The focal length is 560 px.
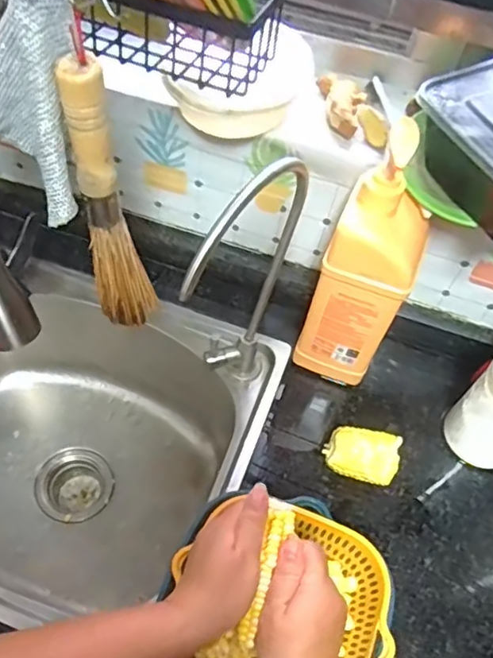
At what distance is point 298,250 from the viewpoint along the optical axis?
68.8cm

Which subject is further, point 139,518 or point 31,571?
point 139,518

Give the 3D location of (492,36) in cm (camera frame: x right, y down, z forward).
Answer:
(22.3, -26.4, 59.1)

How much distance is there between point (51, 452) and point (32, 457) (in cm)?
2.7

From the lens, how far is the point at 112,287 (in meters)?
0.515

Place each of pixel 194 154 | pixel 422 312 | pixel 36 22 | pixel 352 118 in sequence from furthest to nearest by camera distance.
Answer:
pixel 422 312
pixel 194 154
pixel 352 118
pixel 36 22

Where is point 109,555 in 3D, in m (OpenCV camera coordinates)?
(-0.182, 0.300, 0.703)

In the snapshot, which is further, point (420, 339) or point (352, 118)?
point (420, 339)

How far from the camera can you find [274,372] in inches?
26.54

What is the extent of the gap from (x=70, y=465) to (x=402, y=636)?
1.599 feet

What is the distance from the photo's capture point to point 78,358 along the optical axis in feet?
3.027

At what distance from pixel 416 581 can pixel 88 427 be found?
50.3 centimetres

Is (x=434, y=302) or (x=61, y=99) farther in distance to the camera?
(x=434, y=302)

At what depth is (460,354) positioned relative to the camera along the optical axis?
0.694 meters

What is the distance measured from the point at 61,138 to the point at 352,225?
25.6 cm

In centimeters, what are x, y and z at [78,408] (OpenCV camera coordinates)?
(-25.8, 12.1, 83.3)

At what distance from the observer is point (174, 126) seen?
0.614m

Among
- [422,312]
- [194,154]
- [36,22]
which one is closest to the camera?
[36,22]

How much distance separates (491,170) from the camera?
47.4cm

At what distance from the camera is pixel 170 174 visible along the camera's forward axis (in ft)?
2.184

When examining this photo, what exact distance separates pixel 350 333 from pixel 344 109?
21.2 cm

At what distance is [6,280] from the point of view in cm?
44.1

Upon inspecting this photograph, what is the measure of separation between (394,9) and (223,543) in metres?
0.562
